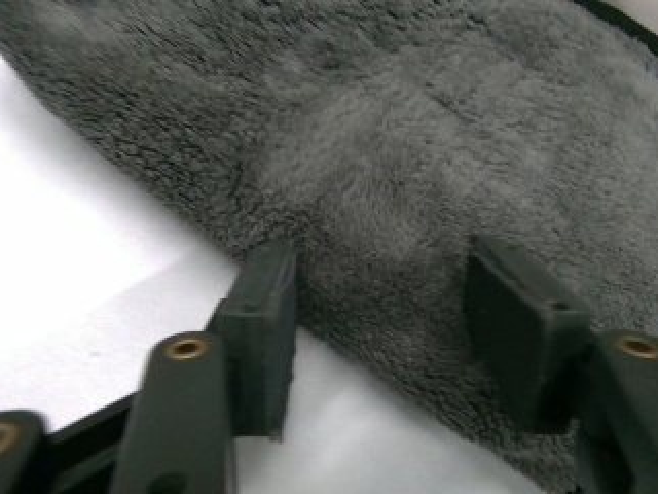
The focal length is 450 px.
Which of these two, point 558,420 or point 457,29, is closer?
point 558,420

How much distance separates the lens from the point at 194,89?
4.12 inches

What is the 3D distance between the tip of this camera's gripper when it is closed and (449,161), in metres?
0.036

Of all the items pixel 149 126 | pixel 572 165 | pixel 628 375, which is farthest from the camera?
pixel 572 165

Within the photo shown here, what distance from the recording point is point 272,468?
0.101 metres

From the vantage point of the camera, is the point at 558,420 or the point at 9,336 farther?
the point at 9,336

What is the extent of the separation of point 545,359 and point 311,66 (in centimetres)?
9.5

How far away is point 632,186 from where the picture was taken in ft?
0.445

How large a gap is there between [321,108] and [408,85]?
0.103 feet

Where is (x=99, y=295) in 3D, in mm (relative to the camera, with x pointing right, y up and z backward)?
(-56, -12, -110)

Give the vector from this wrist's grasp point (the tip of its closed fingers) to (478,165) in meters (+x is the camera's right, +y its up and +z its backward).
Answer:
(0.029, 0.029, -0.006)

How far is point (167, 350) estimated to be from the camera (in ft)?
0.216

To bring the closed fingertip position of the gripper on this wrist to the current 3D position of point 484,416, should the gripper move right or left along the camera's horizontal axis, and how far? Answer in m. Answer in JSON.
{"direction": "right", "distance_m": 0.020}

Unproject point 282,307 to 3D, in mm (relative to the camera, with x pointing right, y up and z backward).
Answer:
(-8, -10, -77)

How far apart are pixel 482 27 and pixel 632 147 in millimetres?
65

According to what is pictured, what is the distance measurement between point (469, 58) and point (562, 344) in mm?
109

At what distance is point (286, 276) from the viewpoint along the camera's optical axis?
3.27 inches

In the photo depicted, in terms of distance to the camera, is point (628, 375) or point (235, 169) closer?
point (628, 375)

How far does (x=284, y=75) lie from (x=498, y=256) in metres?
0.073

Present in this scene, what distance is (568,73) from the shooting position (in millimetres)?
155

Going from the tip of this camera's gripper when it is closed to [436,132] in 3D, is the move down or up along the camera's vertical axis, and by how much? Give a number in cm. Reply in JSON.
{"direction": "up", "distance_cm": 3.9}

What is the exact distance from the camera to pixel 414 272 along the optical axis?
3.89 inches

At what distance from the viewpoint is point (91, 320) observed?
0.350 feet

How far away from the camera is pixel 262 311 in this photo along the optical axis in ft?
0.229

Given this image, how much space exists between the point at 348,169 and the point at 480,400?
0.192 feet

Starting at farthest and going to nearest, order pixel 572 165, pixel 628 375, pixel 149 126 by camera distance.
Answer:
pixel 572 165 > pixel 149 126 > pixel 628 375

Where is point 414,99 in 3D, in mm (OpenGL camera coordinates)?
(25, 43, -129)
